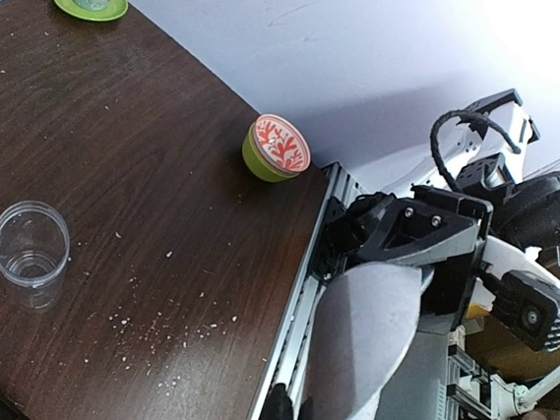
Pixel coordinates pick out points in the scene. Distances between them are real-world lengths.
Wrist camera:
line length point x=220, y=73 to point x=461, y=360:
0.91m.
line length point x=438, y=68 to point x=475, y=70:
0.08m.
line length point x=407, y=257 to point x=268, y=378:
0.31m.
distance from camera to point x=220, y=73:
0.68m.
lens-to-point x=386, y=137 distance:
0.68m.
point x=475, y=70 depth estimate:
0.52m.
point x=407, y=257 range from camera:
0.17m.
